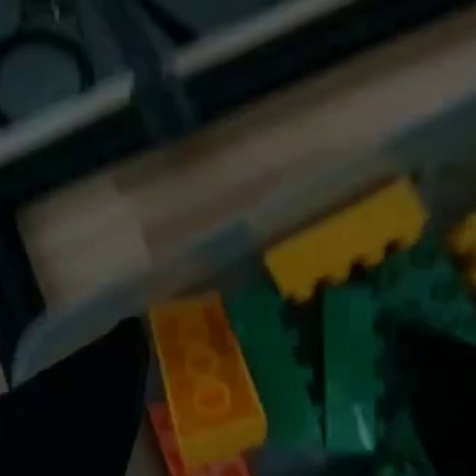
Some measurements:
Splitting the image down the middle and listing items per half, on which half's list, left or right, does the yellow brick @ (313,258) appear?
right

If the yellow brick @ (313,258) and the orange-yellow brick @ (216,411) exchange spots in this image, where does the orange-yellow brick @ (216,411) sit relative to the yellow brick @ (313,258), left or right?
right

